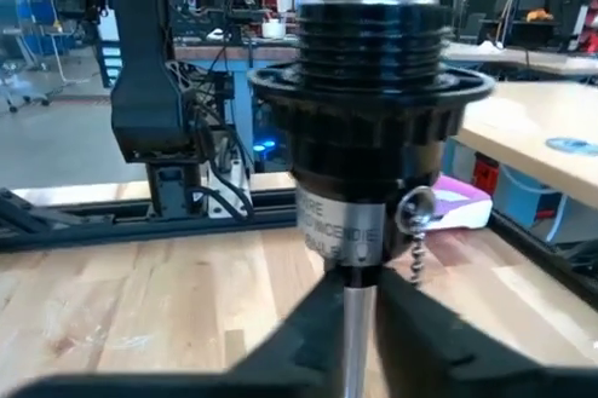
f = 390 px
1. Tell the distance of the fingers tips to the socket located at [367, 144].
4.3 cm
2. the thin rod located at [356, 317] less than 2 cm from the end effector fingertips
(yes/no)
Yes
